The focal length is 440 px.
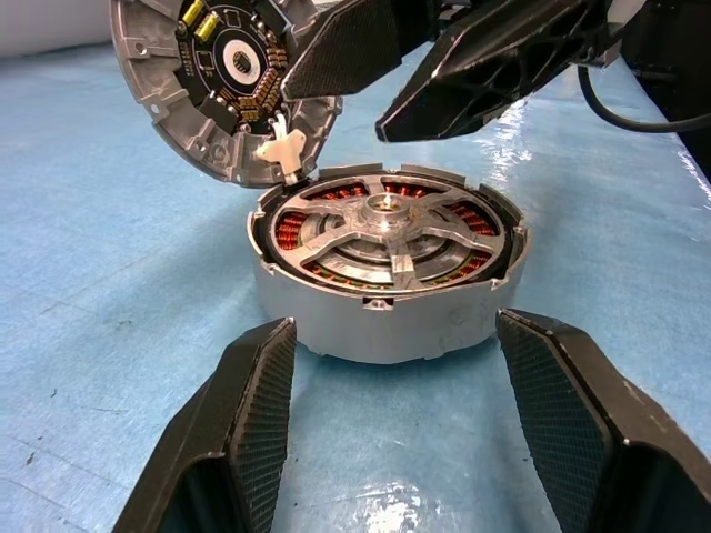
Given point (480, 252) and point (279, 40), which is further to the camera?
point (279, 40)

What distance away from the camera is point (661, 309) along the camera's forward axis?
167 mm

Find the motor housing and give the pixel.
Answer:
[383,293]

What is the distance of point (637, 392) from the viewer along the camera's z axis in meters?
0.067

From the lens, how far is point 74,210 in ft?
0.708

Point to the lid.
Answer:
[223, 83]

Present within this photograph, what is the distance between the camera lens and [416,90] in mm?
102

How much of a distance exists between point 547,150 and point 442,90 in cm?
23.0

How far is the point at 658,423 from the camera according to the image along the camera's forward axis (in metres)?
0.062

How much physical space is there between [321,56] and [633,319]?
0.472 feet

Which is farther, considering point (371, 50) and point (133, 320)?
point (133, 320)

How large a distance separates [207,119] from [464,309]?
10.6cm

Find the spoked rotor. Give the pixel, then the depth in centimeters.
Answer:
[383,228], 14.6 centimeters

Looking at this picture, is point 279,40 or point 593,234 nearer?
point 279,40

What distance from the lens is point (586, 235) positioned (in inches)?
8.18

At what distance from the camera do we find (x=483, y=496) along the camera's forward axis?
108mm

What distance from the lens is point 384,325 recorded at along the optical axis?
0.117 meters

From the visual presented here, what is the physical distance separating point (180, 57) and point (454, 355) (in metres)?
0.133

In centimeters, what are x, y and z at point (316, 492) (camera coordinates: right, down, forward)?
(-1.0, 5.4, 10.8)

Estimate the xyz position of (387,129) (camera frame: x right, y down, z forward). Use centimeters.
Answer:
(0.8, -3.7, 10.9)
